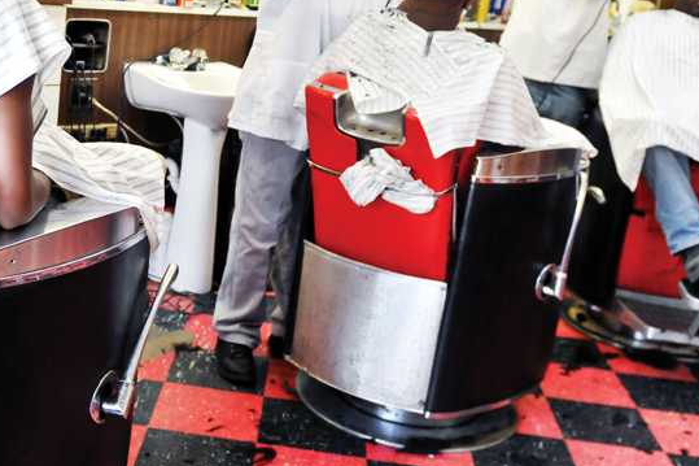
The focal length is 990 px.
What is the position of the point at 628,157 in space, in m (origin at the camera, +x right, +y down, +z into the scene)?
(0.90, -0.25, 3.35)

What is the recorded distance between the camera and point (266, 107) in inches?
102

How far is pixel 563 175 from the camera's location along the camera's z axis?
247 centimetres

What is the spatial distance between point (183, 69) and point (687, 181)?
67.5 inches

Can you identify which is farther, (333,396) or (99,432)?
(333,396)

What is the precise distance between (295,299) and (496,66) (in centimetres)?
85

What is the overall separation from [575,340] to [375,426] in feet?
3.78

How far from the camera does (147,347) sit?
2.85m

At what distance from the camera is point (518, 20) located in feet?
12.7

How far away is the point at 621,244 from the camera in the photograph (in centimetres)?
346

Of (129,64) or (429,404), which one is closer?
(429,404)

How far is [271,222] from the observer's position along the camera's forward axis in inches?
106

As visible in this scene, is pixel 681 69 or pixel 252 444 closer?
pixel 252 444

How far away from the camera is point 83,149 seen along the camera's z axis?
1.73m

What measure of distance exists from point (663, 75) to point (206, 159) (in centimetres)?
156

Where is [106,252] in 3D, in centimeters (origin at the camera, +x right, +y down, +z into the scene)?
(-39, 3, 158)

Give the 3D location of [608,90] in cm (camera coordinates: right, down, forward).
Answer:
(88, -49, 351)

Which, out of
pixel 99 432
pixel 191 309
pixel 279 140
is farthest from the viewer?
pixel 191 309

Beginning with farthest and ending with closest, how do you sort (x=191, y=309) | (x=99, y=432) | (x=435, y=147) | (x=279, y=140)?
(x=191, y=309)
(x=279, y=140)
(x=435, y=147)
(x=99, y=432)

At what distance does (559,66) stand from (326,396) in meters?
1.74

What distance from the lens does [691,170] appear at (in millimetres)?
3416

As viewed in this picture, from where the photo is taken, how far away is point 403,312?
2417 millimetres

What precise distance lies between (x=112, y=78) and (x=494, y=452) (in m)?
1.86
